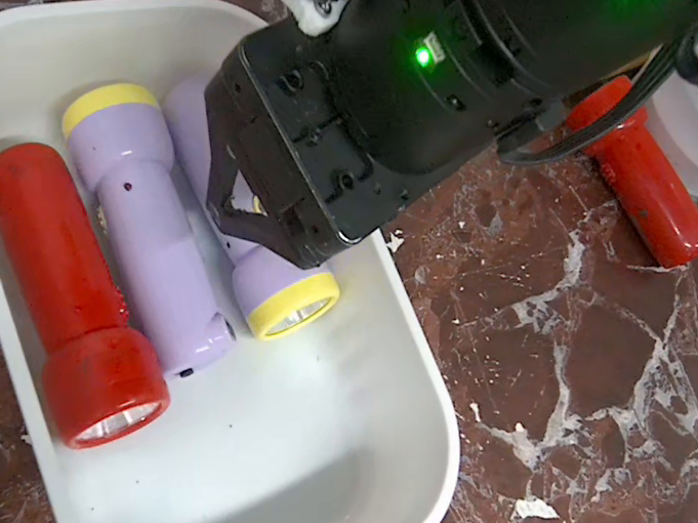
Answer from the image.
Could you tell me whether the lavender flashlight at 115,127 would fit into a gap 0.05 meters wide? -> Yes.
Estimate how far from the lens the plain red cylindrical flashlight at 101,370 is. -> The plain red cylindrical flashlight at 101,370 sits about 0.266 meters away.
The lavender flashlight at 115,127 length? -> Maybe 0.122 meters.
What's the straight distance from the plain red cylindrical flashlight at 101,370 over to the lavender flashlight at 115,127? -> Best guess: 0.103 meters.
